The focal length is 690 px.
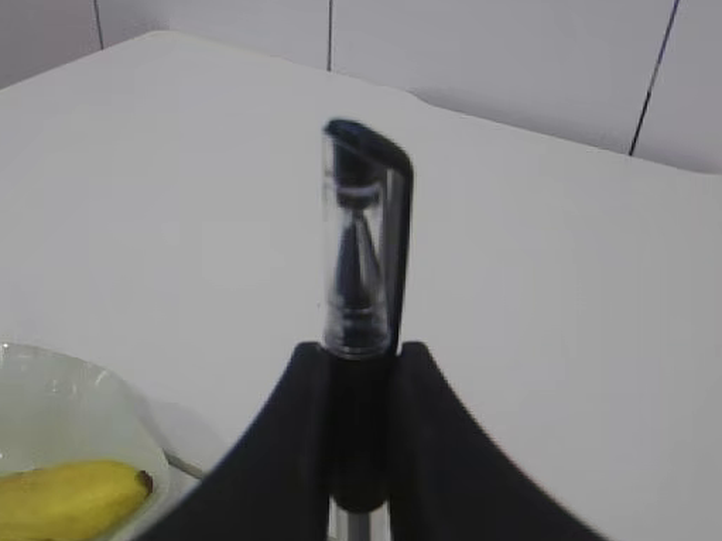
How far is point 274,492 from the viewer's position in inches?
2.99

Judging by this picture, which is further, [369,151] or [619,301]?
[619,301]

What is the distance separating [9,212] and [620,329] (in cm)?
53.0

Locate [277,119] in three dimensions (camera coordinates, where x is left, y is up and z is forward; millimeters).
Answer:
(98, 178, 803)

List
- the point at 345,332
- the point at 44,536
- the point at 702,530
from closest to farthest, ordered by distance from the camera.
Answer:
the point at 345,332 < the point at 44,536 < the point at 702,530

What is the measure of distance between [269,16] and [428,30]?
9.48 inches

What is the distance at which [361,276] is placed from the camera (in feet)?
0.367

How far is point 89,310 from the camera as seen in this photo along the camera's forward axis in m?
0.526

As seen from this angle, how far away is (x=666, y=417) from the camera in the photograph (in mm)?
472

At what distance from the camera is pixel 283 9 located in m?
0.911

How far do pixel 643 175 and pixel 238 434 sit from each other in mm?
520

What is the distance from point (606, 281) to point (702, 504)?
0.209 metres

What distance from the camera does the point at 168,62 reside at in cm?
92.6

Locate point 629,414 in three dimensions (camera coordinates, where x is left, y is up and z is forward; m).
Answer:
(-0.178, -0.095, 0.472)

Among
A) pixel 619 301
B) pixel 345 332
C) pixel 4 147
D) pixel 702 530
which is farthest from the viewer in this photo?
pixel 4 147

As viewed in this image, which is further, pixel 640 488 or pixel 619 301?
pixel 619 301

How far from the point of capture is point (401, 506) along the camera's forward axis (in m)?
0.096

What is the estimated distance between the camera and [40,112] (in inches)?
30.91

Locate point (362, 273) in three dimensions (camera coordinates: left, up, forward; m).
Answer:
(0.000, 0.000, 0.112)

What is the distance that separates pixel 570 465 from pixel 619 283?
0.203 metres

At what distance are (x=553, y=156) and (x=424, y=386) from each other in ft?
2.324

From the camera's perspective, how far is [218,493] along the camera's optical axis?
0.076 metres

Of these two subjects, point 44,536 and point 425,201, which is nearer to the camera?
point 44,536
